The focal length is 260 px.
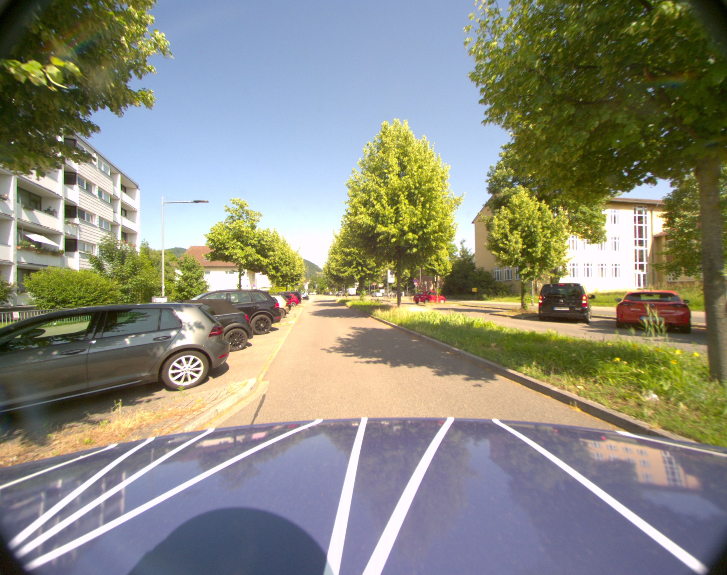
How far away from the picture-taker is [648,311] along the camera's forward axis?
8648mm

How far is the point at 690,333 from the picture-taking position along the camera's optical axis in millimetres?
9252

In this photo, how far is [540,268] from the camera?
14000 mm

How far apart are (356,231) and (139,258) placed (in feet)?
55.0

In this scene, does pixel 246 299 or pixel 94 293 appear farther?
pixel 94 293

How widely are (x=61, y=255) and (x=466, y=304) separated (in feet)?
109

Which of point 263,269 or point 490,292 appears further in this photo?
point 490,292

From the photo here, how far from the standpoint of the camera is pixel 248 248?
11758mm

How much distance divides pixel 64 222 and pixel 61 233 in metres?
0.88

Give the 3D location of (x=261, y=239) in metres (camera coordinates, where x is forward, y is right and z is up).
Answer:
(11.61, -4.69, 2.33)

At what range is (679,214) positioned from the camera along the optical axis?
23384 millimetres

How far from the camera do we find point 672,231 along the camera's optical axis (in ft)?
75.6

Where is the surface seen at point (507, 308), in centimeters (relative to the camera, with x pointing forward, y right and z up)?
(2042, 1139, -142)

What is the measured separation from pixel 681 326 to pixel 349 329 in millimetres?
12573

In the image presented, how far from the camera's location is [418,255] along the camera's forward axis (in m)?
13.9

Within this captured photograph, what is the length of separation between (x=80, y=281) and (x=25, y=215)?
7.68m

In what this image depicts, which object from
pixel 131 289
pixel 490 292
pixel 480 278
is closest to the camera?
pixel 131 289

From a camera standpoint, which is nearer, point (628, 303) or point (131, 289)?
point (628, 303)

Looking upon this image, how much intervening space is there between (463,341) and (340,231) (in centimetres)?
1947

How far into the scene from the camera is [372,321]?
502 inches

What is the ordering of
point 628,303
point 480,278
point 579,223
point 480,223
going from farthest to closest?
point 480,223 → point 480,278 → point 579,223 → point 628,303

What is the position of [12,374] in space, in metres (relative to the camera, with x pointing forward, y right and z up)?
(3.05, -4.22, -1.01)

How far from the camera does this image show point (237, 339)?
22.5 ft
